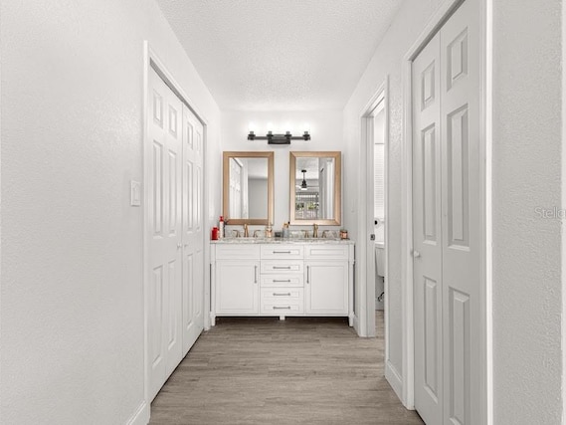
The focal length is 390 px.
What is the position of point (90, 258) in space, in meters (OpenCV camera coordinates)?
(-0.75, 0.18, 1.52)

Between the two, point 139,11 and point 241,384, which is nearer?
point 139,11

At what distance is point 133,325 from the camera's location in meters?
1.97

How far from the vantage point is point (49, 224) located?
4.10 ft

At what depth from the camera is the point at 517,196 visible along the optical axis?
1182 millimetres

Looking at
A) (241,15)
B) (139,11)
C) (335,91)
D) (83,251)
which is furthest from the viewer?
(335,91)

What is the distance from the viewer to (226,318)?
427cm

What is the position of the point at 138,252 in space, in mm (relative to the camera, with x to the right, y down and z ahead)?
(-754, 208, 2034)

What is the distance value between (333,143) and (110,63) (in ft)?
10.5

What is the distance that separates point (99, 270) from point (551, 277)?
1569 mm

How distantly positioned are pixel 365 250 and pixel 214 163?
185 centimetres

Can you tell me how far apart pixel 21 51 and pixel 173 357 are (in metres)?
2.21

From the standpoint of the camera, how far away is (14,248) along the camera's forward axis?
3.56 ft

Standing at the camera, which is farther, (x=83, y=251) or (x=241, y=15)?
(x=241, y=15)

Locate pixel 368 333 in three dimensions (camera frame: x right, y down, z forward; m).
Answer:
(0.79, 1.13, 3.64)

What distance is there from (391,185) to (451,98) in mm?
940

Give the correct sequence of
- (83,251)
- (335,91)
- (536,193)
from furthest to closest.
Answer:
(335,91)
(83,251)
(536,193)

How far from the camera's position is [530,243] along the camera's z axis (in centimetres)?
111

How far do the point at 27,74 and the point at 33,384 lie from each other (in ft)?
3.01

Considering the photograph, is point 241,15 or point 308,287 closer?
point 241,15

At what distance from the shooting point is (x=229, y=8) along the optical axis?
236cm

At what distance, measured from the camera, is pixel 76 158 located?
1.41m

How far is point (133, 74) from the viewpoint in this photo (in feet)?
6.47
